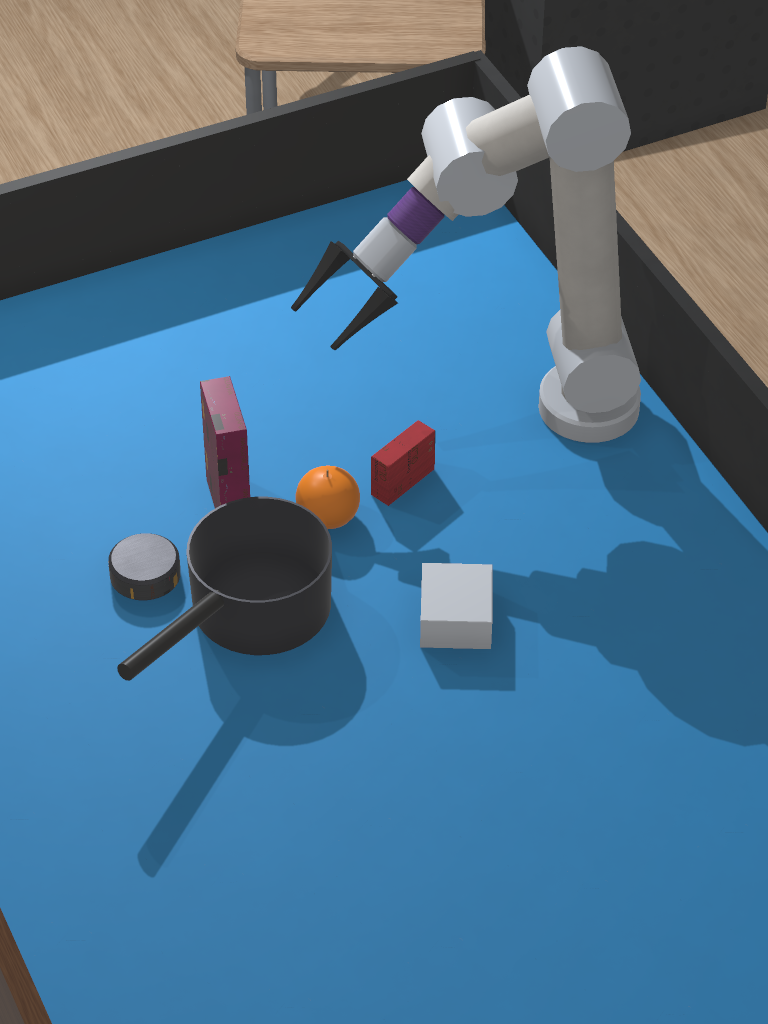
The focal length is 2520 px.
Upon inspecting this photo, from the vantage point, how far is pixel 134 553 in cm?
301.2

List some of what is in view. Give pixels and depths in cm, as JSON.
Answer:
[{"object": "box", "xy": [456, 606], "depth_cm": 293.7}]

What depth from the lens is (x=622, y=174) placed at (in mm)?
4917

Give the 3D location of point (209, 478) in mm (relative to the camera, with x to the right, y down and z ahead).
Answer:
(-216, -41, 3112)

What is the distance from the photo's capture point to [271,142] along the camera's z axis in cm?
341.0

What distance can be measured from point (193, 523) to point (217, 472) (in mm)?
107

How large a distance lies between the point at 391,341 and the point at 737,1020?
1104 mm

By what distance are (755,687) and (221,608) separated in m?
0.624

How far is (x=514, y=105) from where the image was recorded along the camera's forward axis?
2.928 m

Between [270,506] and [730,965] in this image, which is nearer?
[730,965]

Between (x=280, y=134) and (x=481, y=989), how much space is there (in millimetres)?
1298

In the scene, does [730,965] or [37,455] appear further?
[37,455]

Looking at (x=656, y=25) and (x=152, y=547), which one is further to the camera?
(x=656, y=25)

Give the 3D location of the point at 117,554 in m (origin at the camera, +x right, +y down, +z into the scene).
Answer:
(-0.319, 0.051, 3.011)

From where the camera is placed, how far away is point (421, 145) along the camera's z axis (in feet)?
11.598

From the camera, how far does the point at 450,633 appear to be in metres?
2.936

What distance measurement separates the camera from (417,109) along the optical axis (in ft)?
11.439

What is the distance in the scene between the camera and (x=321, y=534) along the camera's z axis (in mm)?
2976
